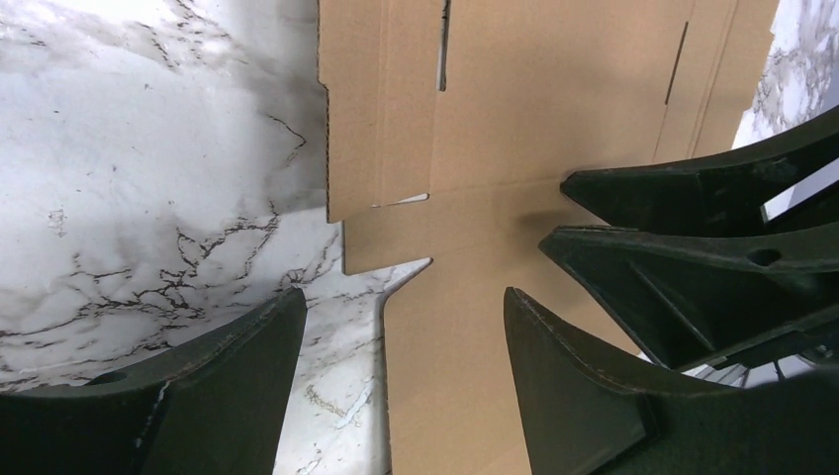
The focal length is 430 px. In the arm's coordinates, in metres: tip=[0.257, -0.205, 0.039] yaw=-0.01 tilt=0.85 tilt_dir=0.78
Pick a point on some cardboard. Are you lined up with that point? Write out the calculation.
Cardboard: pixel (596, 83)
Spot straight below the gripper: (361, 273)
Offset right in the image ≈ 0.148 m
Offset up in the image ≈ 0.075 m
Image right, in the arm's axes = (cos(yaw), sin(yaw)) = (cos(-0.01), sin(-0.01)) = (1.000, -0.010)
Image up, in the arm's axes = (-sin(yaw), cos(yaw)) = (0.010, 1.000)
Move = offset right · image right + offset up · image up = 0.148 · (1.000, -0.010) + 0.075 · (0.010, 1.000) = (0.149, 0.074) m
Goal = tip + move = (0.257, -0.205) + (0.149, 0.074) = (0.406, -0.131) m
Distance to move = √(0.149² + 0.074²) = 0.166 m
Lined up (within 0.02 m)? 0.166 ≥ 0.02, so no
